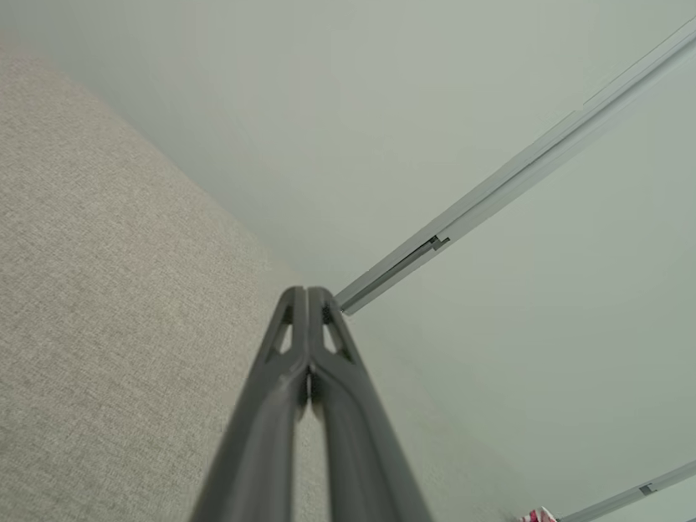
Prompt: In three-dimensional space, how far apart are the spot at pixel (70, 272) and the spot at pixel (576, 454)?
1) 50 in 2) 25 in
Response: 1)

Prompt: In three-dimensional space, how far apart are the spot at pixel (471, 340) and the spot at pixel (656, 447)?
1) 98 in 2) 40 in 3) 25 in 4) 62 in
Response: 3)

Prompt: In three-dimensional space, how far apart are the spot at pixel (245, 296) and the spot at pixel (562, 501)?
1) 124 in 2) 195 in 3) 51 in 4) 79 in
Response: 3)

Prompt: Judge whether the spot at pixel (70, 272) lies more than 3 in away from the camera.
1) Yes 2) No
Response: 1)

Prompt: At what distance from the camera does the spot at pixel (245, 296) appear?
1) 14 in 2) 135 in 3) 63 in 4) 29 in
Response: 1)

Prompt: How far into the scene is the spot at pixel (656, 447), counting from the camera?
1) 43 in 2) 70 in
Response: 1)

